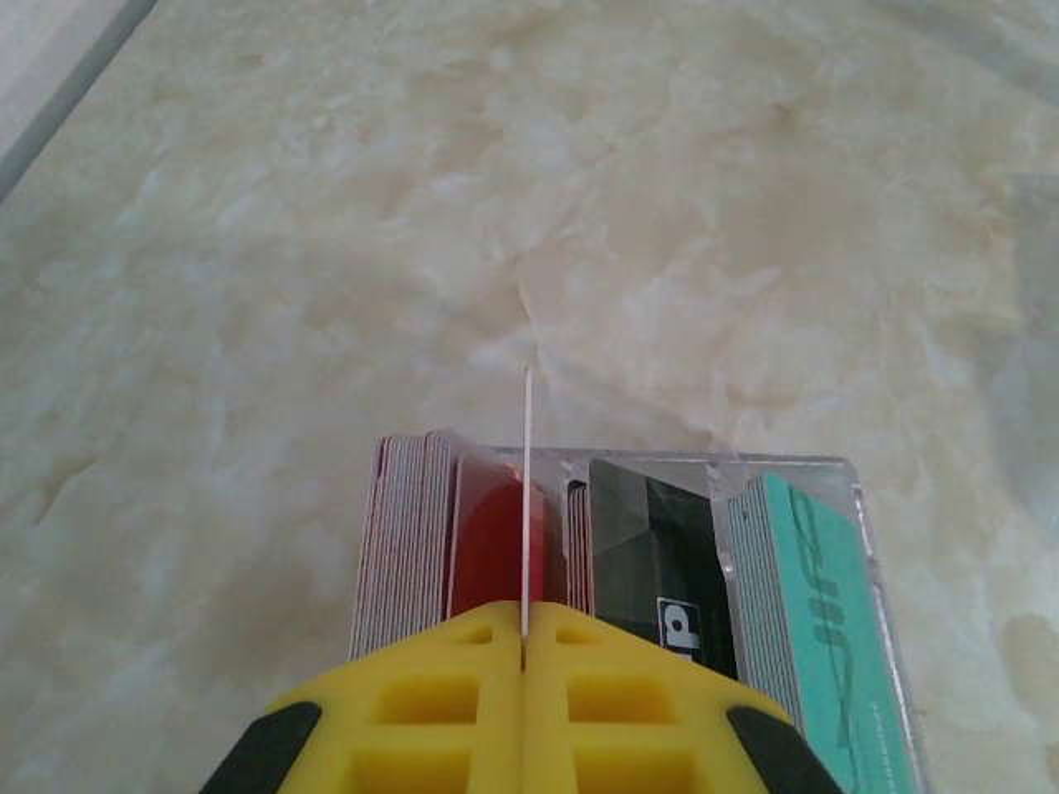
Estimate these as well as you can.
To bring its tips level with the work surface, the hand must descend 10cm.
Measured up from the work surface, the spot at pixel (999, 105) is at 0cm.
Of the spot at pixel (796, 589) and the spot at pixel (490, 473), the spot at pixel (490, 473) is higher.
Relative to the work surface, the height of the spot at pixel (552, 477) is 6cm.
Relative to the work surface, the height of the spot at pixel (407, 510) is 8cm.
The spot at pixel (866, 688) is 3cm above the work surface.
